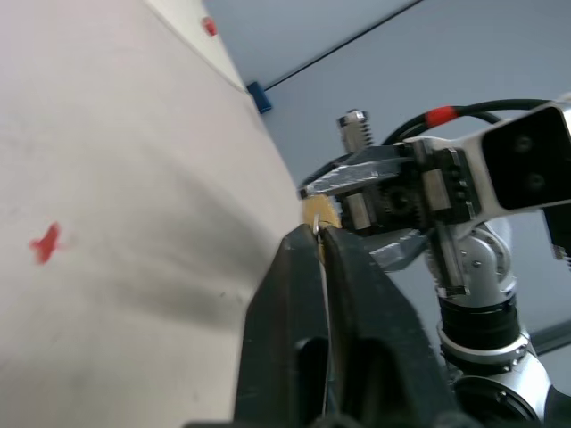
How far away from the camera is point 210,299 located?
183mm

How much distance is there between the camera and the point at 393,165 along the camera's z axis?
16.1cm

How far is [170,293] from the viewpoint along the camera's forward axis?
155mm

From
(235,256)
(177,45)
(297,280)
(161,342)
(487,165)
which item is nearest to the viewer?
(297,280)

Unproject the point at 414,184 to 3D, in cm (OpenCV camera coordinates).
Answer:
(6.2, -1.5, 17.0)

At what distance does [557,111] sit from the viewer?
0.466ft

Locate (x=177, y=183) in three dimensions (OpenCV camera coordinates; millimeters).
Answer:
(-65, -20, 212)

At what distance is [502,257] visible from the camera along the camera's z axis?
9.72 inches

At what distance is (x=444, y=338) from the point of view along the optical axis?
0.291m

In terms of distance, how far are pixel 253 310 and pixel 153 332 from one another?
0.084 meters

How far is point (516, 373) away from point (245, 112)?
46.2 cm

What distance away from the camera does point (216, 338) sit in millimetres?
170

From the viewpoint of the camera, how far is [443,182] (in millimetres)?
167

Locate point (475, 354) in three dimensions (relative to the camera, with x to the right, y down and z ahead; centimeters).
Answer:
(15.0, 10.9, 27.3)

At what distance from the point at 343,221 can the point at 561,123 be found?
10.2 centimetres

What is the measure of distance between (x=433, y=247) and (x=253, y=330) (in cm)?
13.4

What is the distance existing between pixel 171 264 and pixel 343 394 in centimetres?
12.1

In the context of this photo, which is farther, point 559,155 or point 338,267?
point 559,155

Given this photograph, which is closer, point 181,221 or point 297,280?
point 297,280

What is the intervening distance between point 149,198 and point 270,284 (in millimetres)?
124

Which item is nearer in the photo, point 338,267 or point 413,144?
point 338,267

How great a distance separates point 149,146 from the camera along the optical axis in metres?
0.201

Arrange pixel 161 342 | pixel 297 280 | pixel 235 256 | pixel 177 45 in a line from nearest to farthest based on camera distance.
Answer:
pixel 297 280
pixel 161 342
pixel 235 256
pixel 177 45
